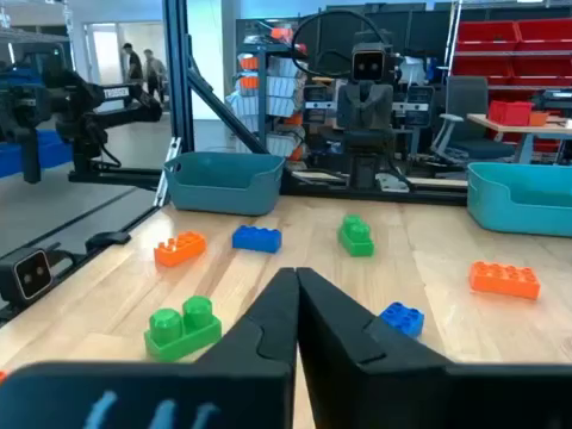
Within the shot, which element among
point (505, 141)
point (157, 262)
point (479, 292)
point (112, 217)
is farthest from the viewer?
point (505, 141)

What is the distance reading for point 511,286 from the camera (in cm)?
42.7

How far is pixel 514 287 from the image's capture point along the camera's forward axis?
16.80 inches

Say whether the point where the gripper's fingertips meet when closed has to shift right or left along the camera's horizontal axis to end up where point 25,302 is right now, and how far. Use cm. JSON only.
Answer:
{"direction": "left", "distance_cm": 26.7}

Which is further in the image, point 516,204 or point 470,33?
point 470,33

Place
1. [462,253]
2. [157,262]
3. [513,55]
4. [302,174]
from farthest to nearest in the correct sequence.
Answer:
[513,55] → [302,174] → [462,253] → [157,262]

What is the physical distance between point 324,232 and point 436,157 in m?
3.415

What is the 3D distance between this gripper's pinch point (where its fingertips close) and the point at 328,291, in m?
0.023

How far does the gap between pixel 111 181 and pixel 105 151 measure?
65 millimetres

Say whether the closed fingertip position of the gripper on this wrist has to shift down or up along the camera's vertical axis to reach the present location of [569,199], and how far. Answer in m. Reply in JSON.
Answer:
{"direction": "up", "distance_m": 0.043}

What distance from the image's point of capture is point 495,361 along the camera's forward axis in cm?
33.3

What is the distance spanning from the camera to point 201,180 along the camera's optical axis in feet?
2.444

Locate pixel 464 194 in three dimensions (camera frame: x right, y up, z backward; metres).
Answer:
(0.315, 0.035, -0.711)

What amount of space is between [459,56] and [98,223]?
11.413 feet

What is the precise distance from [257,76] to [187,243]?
239.5 cm

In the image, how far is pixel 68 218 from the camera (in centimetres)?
282.7

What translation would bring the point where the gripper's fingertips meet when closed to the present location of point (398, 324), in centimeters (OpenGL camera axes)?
(9.6, -7.7, -23.6)

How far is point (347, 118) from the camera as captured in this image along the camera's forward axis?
576 millimetres

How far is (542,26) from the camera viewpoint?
3.586 meters

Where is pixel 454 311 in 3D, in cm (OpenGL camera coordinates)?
(16.9, -9.8, -40.0)

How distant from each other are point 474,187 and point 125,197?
10.497ft

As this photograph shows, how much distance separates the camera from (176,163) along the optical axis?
69.2 centimetres

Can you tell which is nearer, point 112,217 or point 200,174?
point 200,174

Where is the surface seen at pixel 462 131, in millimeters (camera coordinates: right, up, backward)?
(1485, 699, -3371)

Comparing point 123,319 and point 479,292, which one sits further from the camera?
point 479,292

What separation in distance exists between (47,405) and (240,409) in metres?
0.018

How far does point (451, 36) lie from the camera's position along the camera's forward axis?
3.679 m
